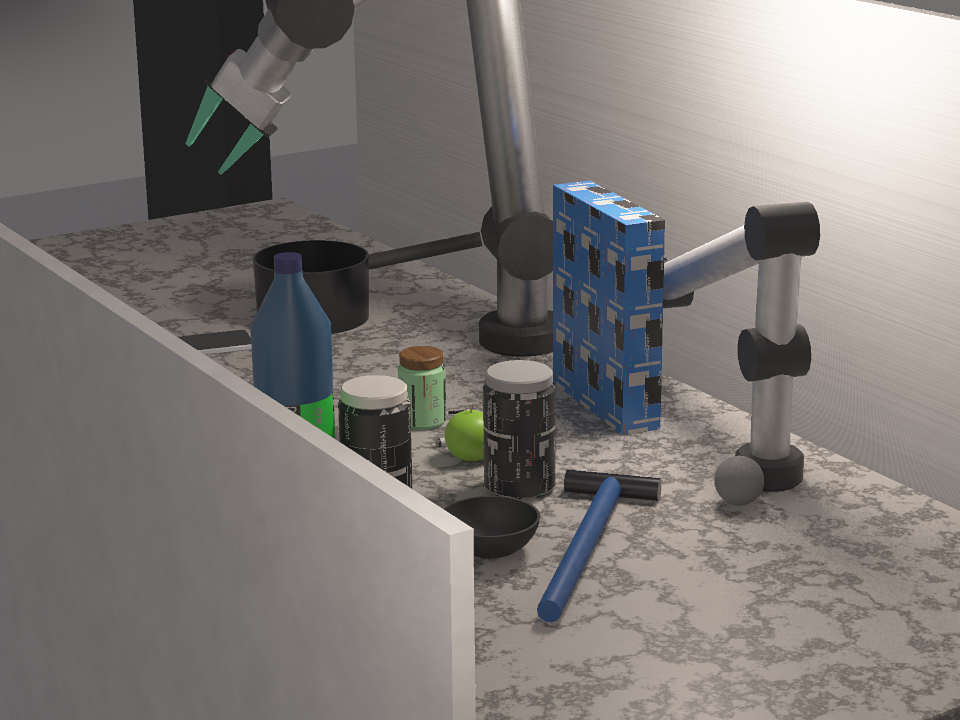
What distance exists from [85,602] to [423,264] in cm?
113.6

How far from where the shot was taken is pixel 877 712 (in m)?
1.810

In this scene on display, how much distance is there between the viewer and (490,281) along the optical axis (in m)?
3.321

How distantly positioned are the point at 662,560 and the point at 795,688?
299 mm

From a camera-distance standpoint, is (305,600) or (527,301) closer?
(305,600)

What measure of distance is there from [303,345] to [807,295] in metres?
0.818

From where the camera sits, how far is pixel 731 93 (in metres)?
2.688

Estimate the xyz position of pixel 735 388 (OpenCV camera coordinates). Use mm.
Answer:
(365, 41, 2806)

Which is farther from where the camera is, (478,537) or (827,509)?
(827,509)

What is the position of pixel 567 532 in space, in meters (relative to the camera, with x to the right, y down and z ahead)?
(0.097, 0.192, 2.189)

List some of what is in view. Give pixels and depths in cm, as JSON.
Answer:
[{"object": "box", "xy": [608, 305], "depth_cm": 244.2}, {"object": "jar", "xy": [378, 423], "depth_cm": 219.1}]

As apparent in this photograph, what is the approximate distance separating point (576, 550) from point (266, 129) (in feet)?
2.486

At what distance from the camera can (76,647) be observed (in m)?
2.222

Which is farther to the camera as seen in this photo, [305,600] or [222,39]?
[222,39]

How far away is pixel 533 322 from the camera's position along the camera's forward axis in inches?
108.26

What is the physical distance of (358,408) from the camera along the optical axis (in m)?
2.194

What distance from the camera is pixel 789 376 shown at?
2.262m

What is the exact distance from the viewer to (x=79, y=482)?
2.103m
